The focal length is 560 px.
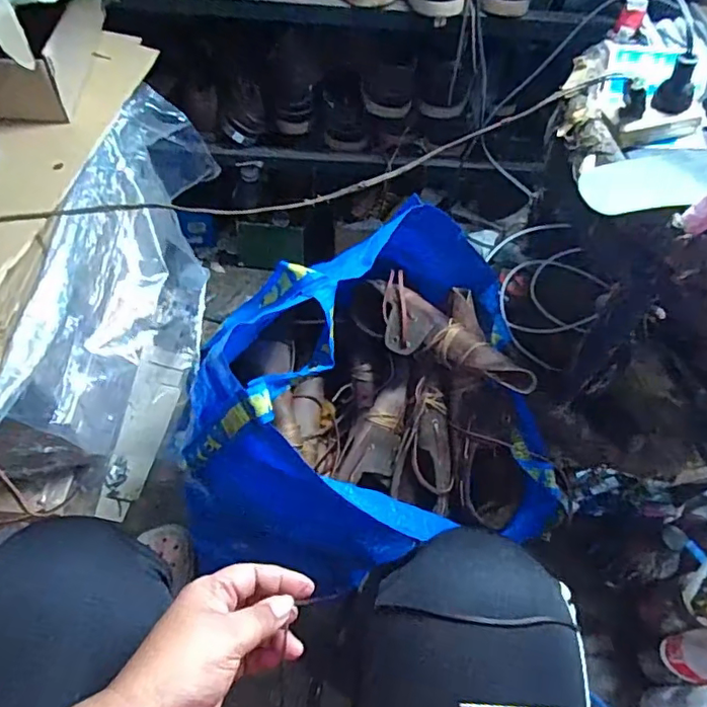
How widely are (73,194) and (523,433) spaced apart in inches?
21.66

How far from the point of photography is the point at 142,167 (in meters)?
0.735

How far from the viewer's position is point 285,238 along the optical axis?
3.366 feet

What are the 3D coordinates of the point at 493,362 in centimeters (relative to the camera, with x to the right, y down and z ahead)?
(15.7, 1.0, 63.1)

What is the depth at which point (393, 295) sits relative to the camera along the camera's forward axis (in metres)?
0.711

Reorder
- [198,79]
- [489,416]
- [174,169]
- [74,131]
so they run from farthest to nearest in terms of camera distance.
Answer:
[198,79], [174,169], [489,416], [74,131]

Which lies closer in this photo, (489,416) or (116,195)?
(116,195)

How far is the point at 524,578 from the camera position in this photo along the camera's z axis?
385 mm

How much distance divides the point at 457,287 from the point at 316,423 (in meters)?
0.278

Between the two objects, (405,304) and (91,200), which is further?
(405,304)

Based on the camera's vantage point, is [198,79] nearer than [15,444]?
No

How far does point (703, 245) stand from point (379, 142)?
57.9cm

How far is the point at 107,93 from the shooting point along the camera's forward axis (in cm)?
62.1

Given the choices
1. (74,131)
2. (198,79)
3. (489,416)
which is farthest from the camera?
(198,79)

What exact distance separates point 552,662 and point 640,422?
31.8cm

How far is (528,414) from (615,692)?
0.406 meters

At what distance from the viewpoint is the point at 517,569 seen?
1.273ft

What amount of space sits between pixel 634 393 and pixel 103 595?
0.533 metres

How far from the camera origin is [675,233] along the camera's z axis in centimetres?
41.9

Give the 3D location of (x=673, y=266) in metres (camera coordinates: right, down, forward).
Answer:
(0.243, -0.066, 0.430)

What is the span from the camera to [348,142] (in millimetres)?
897

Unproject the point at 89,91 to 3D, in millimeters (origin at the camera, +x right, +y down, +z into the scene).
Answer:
(-286, -284, 612)

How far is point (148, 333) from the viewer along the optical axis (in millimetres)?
606
